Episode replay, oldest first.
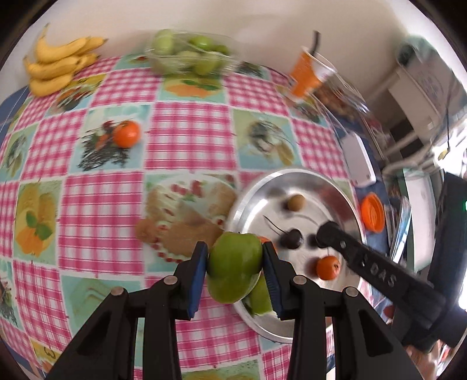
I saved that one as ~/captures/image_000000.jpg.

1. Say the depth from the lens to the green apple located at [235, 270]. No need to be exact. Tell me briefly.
102 mm or so.
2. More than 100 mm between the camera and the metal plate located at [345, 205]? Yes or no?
Yes.
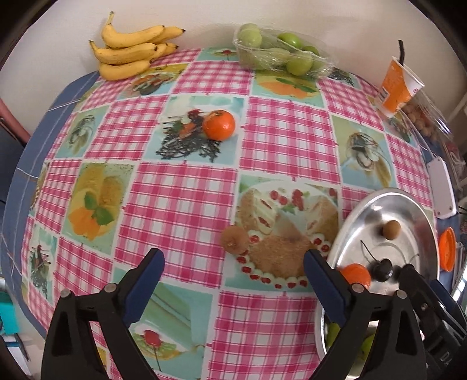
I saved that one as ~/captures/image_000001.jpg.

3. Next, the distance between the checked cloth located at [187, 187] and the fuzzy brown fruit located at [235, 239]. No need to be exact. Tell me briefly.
It comes to 79 mm.
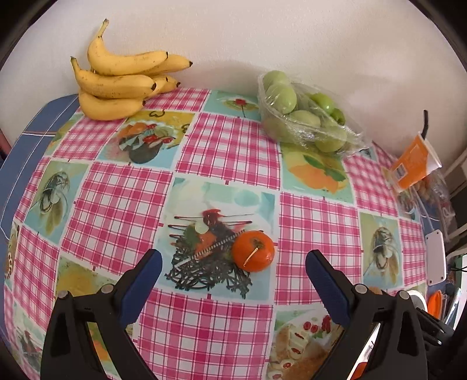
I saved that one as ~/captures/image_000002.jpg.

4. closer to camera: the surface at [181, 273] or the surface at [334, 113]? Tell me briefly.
The surface at [181, 273], it seems.
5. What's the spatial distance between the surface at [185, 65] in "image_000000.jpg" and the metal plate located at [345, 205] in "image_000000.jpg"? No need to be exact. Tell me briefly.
approx 361 mm
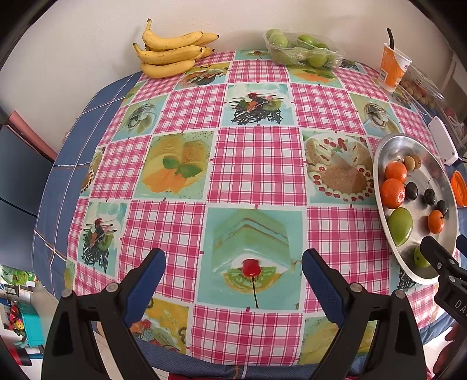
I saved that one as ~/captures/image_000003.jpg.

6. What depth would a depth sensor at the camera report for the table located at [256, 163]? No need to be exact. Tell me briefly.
231 mm from the camera.
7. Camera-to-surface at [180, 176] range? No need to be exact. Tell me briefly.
About 242 mm from the camera.
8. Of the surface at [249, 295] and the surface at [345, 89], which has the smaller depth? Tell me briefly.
It looks like the surface at [249, 295] is nearer.
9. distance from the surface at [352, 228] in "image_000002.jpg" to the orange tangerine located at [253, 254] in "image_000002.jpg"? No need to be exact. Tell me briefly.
154 mm or so.
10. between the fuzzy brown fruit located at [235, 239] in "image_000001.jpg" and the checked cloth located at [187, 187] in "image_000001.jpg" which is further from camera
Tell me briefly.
the checked cloth
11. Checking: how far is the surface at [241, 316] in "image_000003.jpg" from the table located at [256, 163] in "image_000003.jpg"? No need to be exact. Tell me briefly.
Approximately 187 mm.
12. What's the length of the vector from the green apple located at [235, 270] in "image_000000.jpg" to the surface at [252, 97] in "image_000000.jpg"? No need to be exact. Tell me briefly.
~309 mm
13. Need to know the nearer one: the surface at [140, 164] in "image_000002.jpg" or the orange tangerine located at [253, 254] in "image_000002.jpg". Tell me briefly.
The orange tangerine located at [253, 254] in "image_000002.jpg" is closer.
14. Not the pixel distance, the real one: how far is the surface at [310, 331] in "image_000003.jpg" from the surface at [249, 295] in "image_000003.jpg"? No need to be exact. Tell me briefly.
Straight line: 84 mm.
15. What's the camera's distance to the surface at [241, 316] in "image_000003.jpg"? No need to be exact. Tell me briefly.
It's 166 mm away.
